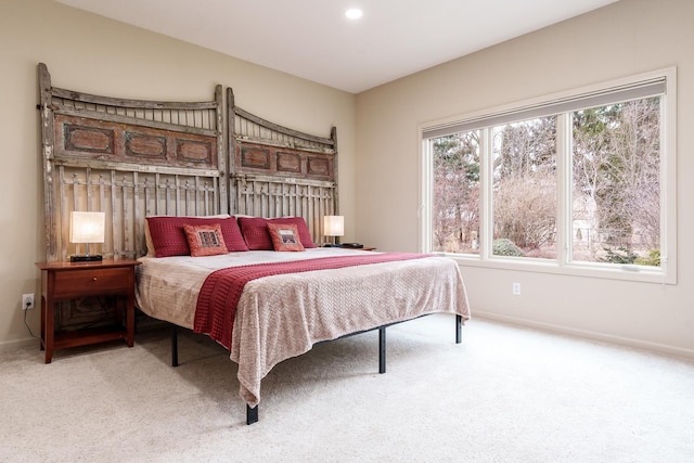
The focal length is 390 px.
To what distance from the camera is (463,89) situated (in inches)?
164

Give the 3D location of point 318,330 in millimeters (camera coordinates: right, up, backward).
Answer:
(-157, -541, -2164)

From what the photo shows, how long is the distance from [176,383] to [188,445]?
0.76m

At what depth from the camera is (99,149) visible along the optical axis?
129 inches

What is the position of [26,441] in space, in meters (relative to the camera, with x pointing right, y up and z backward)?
(-1.41, -0.92, -1.74)

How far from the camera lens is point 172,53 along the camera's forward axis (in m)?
3.74

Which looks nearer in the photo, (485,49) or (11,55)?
(11,55)

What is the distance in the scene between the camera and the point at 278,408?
2.05m

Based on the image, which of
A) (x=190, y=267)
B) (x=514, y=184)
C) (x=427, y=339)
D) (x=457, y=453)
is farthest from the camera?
(x=514, y=184)

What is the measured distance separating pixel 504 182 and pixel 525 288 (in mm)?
1074

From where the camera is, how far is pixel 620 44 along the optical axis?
3.12m

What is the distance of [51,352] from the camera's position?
271 cm

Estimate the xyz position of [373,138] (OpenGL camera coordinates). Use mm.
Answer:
(347, 1219, -5160)

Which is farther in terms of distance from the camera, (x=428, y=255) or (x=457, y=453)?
(x=428, y=255)

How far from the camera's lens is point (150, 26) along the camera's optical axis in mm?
3516

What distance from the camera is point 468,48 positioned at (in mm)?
3957

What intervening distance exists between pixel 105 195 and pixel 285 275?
220cm

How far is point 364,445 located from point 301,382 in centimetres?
75

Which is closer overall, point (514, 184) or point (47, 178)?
point (47, 178)

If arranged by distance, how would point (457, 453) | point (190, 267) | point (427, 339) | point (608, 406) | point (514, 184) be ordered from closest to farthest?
point (457, 453)
point (608, 406)
point (190, 267)
point (427, 339)
point (514, 184)

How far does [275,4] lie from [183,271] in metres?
2.20

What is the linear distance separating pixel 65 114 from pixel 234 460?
9.73 feet

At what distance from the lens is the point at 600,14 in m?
3.21
